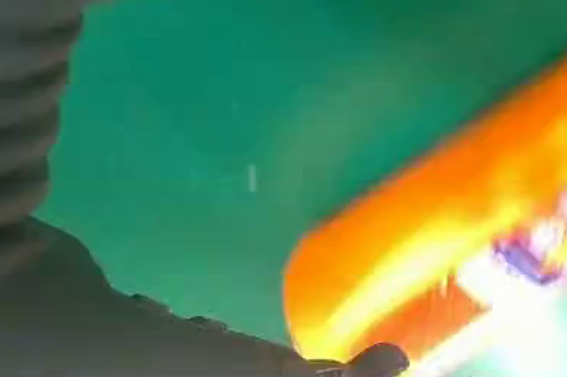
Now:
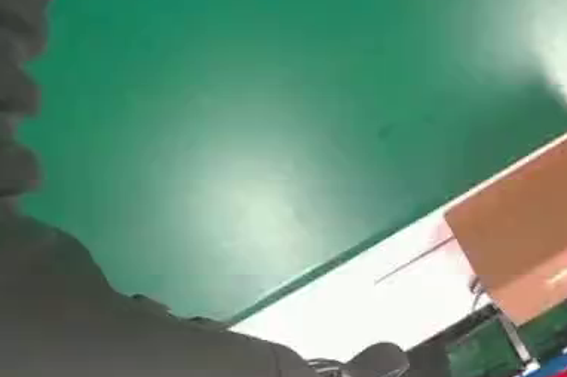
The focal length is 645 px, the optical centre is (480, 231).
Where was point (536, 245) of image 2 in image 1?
out of view
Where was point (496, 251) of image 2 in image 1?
out of view
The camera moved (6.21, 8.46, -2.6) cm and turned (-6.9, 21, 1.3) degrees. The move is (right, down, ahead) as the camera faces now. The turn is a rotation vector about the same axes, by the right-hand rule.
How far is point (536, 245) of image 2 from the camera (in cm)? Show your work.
Match in image 1: out of view, so can't triangulate
Depth by eye ≈ 76.4 cm
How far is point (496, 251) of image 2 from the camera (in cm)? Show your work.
Match in image 1: out of view, so can't triangulate
Depth by eye ≈ 77.3 cm
